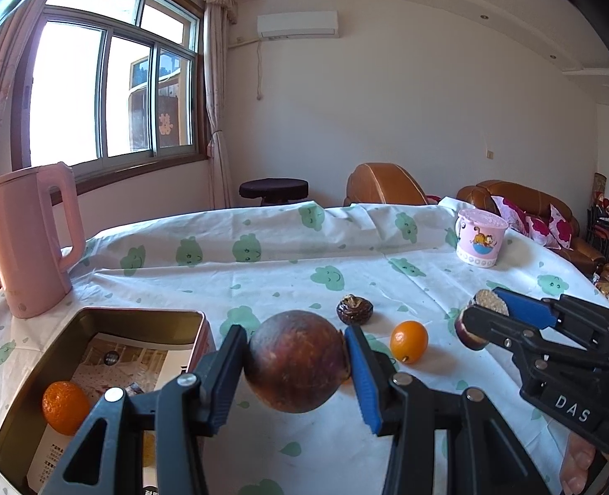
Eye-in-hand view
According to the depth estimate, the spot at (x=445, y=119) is 209.5 centimetres from the camera.
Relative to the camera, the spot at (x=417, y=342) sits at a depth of 19.1 centimetres.
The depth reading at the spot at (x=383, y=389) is 6.7 centimetres.
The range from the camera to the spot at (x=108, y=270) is 31.6 centimetres.
